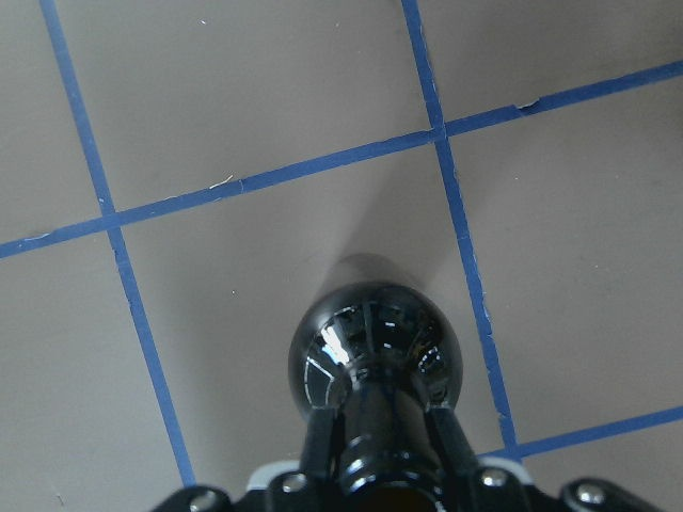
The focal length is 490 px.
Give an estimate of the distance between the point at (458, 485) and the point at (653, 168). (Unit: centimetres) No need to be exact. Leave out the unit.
31
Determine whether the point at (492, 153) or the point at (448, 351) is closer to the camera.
point at (448, 351)
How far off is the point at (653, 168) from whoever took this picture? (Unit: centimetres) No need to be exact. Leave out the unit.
34
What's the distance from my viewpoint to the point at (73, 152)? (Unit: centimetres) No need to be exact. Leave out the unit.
35
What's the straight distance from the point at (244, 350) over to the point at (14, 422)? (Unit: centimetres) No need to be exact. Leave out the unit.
19
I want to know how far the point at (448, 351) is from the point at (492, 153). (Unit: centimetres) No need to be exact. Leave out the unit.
19
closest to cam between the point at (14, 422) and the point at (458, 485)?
point at (458, 485)
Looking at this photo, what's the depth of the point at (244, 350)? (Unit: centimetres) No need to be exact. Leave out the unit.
36
